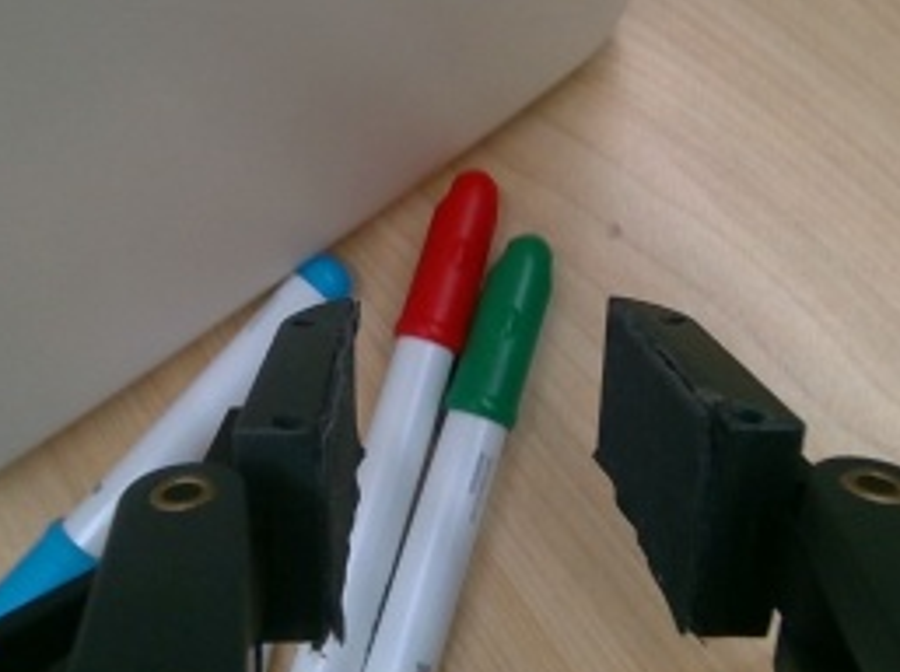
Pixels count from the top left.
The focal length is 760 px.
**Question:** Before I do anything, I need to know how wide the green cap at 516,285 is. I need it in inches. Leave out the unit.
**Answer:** 0.6

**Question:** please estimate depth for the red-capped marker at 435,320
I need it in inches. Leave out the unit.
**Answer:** 7.1

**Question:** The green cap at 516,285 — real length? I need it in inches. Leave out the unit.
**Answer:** 1.7

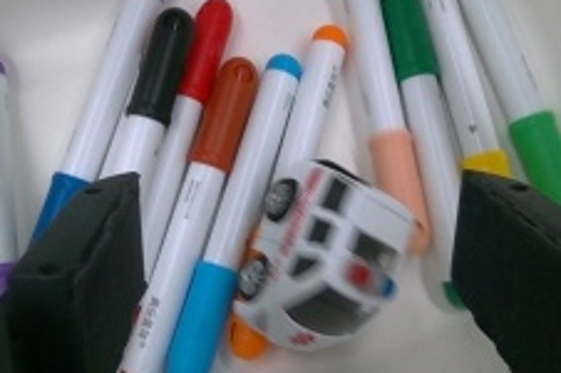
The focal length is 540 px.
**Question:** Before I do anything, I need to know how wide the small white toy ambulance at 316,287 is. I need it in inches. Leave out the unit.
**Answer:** 2.0

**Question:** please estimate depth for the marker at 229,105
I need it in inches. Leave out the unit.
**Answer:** 8.2

